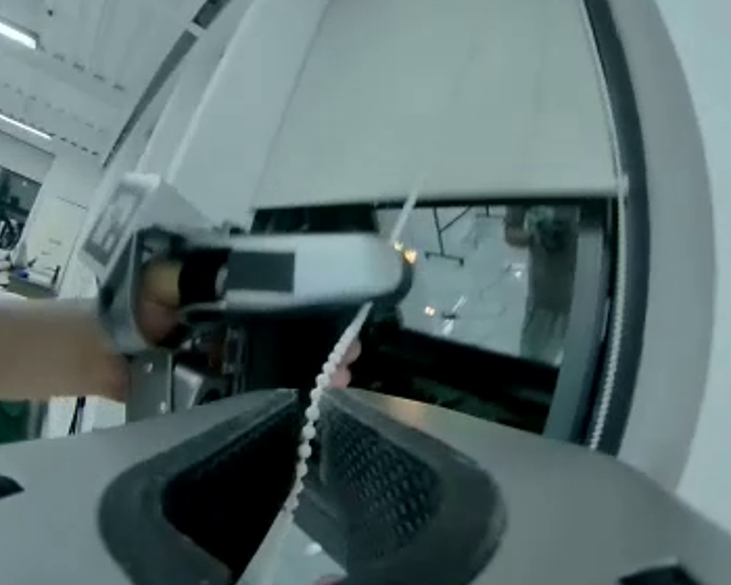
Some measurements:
i need the depth for the spot at (113, 120)
Use cm. Number only.
294.5
Tell me which of the spot at (297, 13) and the spot at (191, 113) is more distant from the lens.
spot at (191, 113)
How far back from the lens is the spot at (151, 17)? Use cm. Number only.
132.1
From the spot at (147, 314), how far is the spot at (151, 17)? Use cm. Number only.
256.3
Can you estimate how far the spot at (191, 113) is from the spot at (253, 341)? Use cm. Number only.
172.7
What distance separates the spot at (253, 341) from the camera? Use cm. Number only.
15.0
What's the distance from my viewpoint to the spot at (251, 21)? Use cm. Number only.
63.1
Please tell me the depth of the spot at (147, 314) as seen from the camera. Use cm. Number only.
14.4
